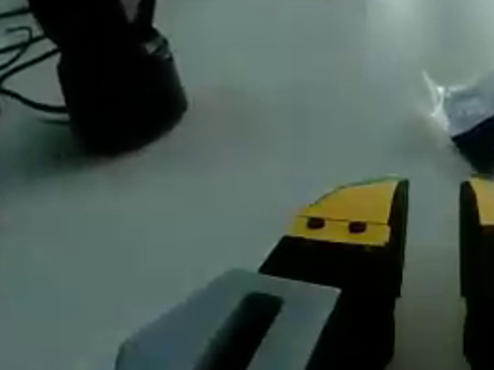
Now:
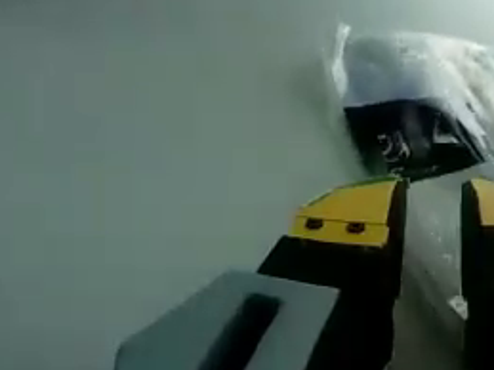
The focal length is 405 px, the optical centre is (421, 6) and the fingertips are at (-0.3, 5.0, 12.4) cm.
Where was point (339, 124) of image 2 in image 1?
[449, 151]
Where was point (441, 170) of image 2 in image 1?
out of view
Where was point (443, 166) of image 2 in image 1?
out of view
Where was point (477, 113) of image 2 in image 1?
out of view
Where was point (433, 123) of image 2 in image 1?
out of view
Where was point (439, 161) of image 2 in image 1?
out of view
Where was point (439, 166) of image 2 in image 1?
out of view
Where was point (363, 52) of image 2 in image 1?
[460, 96]
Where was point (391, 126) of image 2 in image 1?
out of view
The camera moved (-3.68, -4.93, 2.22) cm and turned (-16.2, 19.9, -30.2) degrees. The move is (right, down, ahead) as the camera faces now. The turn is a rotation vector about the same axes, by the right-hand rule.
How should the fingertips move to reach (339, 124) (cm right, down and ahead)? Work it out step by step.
In image 1: (449, 151)
Lens distortion: small
With the camera's turn undone = (449, 151) rotated by (16.2, -19.9, 30.2) degrees = (264, -3)
Shift in y = -3 − 124 = -127 px
Pixels from centre = -3 − 6 = -9 px
Depth = (focal length × move down − pixels from centre × move ahead) / shift = (405 × (-4.93) − (-9) × 2.22) / (-127) = (-1996.65 − (-19.98)) / (-127) = -1976.67 / (-127) = 15.6 cm
Right of the camera ≈ -3.3 cm
Down from the camera ≈ 4.8 cm
Offset = (right, down, depth) − fingertips = (-3.3, 4.8, 15.6) − (-0.3, 5.0, 12.4) = (-3.0, -0.2, 3.2) cm
Is that point where the fingertips would close? no
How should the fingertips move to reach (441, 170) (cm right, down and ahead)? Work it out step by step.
In image 1: out of view, so can't triangulate
Depth ≈ 15.7 cm
Right of the camera ≈ 0.8 cm
Down from the camera ≈ 6.8 cm
Offset = (right, down, depth) − fingertips = (0.8, 6.8, 15.7) − (-0.3, 5.0, 12.4) = (1.1, 1.8, 3.3) cm
Is that point where the fingertips would close? no
